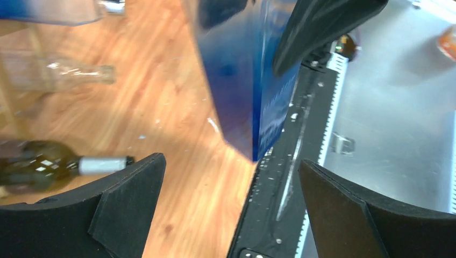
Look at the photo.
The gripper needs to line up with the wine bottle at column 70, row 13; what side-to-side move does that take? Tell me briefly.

From here, 22.0 centimeters to the left.

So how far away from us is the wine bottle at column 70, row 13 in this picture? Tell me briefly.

Estimated at 30.7 centimeters.

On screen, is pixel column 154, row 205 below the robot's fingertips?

Yes.

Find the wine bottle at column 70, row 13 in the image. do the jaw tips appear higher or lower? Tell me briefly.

In the image, the jaw tips appear lower than the wine bottle at column 70, row 13.

